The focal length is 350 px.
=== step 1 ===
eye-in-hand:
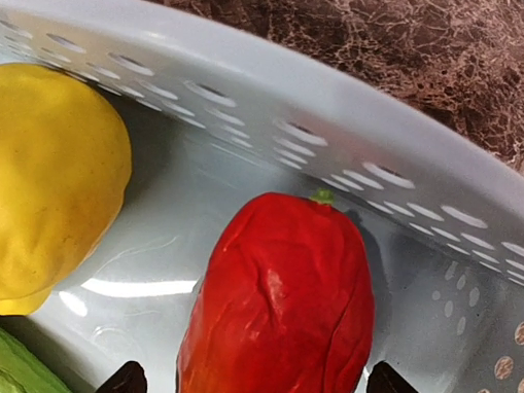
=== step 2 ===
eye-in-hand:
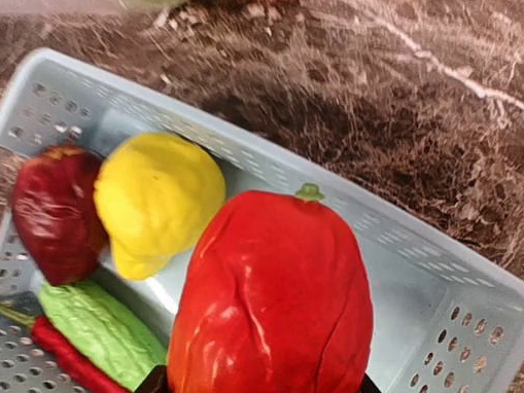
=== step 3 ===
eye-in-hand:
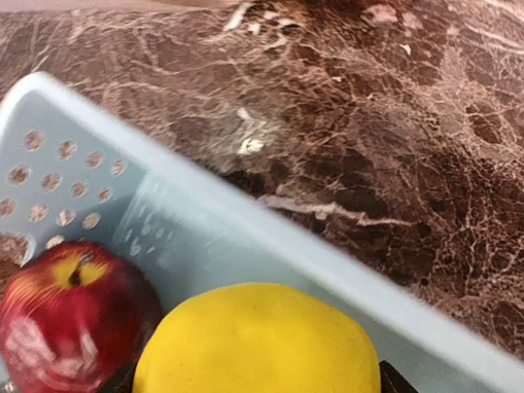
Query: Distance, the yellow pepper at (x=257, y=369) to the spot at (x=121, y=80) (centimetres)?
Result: Roughly 18.1 cm.
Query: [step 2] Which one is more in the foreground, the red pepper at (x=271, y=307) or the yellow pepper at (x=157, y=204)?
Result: The red pepper.
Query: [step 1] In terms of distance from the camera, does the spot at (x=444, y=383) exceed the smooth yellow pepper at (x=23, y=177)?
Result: yes
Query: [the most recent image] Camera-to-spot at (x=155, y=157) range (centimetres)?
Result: 7.2 cm, roughly.
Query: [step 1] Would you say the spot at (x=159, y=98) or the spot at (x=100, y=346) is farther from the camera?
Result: I think the spot at (x=100, y=346).
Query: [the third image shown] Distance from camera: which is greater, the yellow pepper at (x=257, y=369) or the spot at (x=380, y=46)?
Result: The spot at (x=380, y=46) is deeper.
